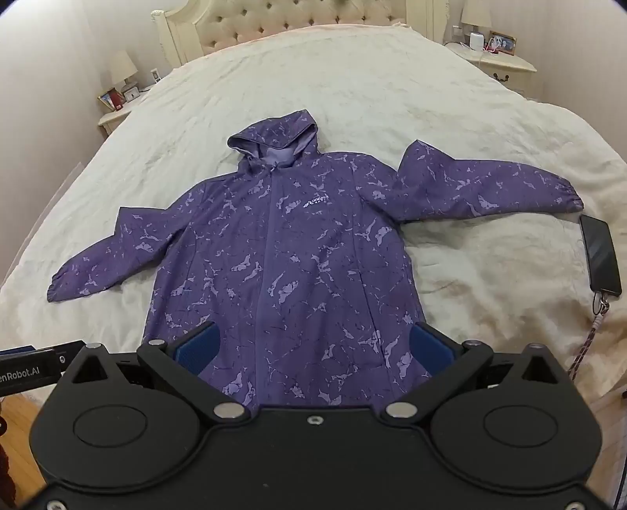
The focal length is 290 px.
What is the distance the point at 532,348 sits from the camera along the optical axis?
0.254 ft

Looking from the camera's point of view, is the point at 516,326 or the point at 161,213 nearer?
the point at 516,326

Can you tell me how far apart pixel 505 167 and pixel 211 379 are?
605mm

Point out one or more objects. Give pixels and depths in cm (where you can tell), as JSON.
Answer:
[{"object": "headboard", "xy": [290, 19], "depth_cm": 128.4}, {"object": "black phone", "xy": [599, 254]}]

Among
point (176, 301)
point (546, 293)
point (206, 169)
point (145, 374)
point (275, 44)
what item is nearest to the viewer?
point (145, 374)

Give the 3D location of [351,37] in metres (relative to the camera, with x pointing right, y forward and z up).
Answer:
(0.184, 1.244, 1.222)

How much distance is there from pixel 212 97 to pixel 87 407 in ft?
3.977

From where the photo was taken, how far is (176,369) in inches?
2.83

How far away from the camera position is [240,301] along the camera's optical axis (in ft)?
1.457

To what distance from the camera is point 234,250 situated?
1.668ft

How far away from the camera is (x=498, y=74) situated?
120.2 centimetres

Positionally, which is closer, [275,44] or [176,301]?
[176,301]

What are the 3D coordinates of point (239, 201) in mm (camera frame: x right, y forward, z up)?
(-163, 589, 126)

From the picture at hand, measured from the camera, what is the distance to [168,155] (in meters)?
0.776

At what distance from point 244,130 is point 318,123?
20.3 cm

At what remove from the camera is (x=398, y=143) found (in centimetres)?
62.6

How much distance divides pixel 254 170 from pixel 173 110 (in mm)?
694

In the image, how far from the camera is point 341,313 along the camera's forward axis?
40.7cm
